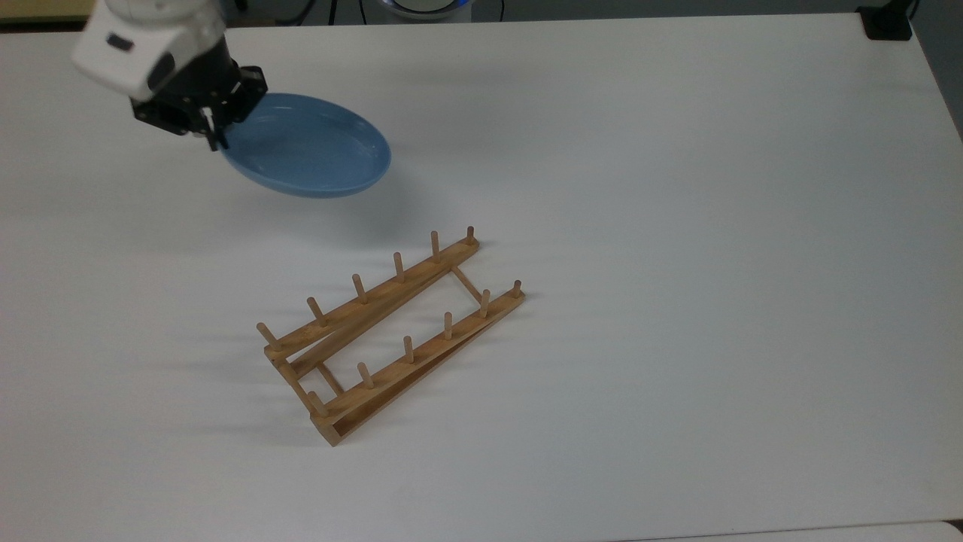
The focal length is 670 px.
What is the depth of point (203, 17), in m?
0.53
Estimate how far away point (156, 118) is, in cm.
64.9
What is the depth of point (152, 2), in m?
0.50
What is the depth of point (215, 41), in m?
0.58
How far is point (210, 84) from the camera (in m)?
0.60
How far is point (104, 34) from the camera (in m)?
0.52
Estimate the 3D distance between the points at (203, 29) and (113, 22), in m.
0.06
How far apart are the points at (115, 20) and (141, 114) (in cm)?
13.2
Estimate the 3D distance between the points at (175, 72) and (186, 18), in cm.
6.9
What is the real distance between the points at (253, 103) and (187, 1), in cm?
17.5
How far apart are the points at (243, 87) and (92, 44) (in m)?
0.17
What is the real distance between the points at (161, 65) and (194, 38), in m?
0.04
